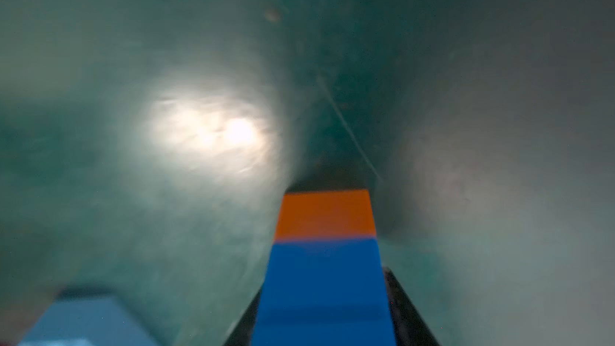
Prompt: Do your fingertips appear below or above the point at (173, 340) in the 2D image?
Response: above

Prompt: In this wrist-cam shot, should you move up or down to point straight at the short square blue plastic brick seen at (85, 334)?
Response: down

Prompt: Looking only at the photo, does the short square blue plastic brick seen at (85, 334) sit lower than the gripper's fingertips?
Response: yes

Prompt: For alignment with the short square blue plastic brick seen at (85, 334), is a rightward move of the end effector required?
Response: no

